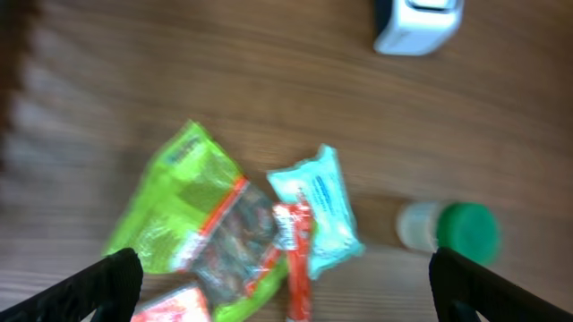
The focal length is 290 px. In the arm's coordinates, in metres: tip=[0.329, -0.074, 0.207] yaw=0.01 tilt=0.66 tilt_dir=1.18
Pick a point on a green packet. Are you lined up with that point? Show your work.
Green packet: at (198, 224)
Where the gripper would land if lowered vertically: (229, 225)
Gap right in the image ≈ -0.028 m
Gap up in the image ≈ 0.001 m
Image right, in the arm's axes = (cos(yaw), sin(yaw)) = (cos(0.01), sin(0.01)) = (1.000, 0.010)
Image up, in the arm's axes = (-sin(yaw), cos(yaw)) = (-0.010, 1.000)
Move = gap right × image right + gap up × image up = -0.028 × (1.000, 0.010) + 0.001 × (-0.010, 1.000) = (-0.028, 0.001) m
Goal = tip + move = (0.329, -0.074) + (-0.028, 0.001) = (0.301, -0.073) m
Distance to move = √((-0.028)² + 0.001²) = 0.028 m
Lined up (within 0.02 m)? 0.028 ≥ 0.02, so no
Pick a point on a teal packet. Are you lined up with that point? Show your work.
Teal packet: at (313, 177)
Where the gripper would land if lowered vertically: (229, 225)
Gap right in the image ≈ 0.087 m
Gap up in the image ≈ 0.048 m
Image right, in the arm's axes = (cos(yaw), sin(yaw)) = (cos(0.01), sin(0.01)) = (1.000, 0.010)
Image up, in the arm's axes = (-sin(yaw), cos(yaw)) = (-0.010, 1.000)
Move = gap right × image right + gap up × image up = 0.087 × (1.000, 0.010) + 0.048 × (-0.010, 1.000) = (0.087, 0.049) m
Goal = tip + move = (0.329, -0.074) + (0.087, 0.049) = (0.416, -0.025) m
Distance to move = √(0.087² + 0.049²) = 0.100 m
Lined up (within 0.02 m)? 0.100 ≥ 0.02, so no
